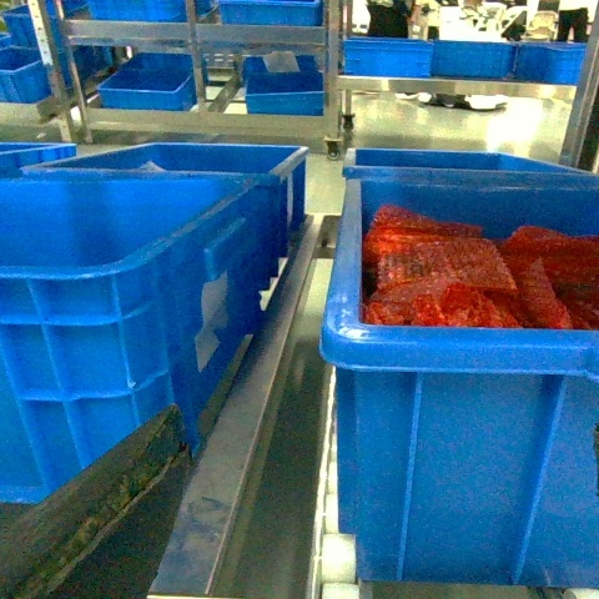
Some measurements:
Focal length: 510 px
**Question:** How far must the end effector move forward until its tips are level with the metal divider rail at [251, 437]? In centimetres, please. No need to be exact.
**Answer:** 20cm along the approach axis.

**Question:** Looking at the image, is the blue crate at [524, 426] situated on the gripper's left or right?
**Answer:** The blue crate at [524, 426]? right.

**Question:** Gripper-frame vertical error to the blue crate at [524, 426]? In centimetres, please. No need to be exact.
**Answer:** Move 10cm down.

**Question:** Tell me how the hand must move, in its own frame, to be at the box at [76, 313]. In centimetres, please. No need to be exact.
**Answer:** Move 16cm left, 7cm down and 15cm forward.

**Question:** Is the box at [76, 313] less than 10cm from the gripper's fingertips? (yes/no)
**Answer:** no

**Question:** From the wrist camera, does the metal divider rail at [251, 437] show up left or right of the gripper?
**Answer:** The answer is left.

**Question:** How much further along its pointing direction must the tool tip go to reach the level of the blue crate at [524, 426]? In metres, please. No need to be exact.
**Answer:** 0.10m in the pointing direction.

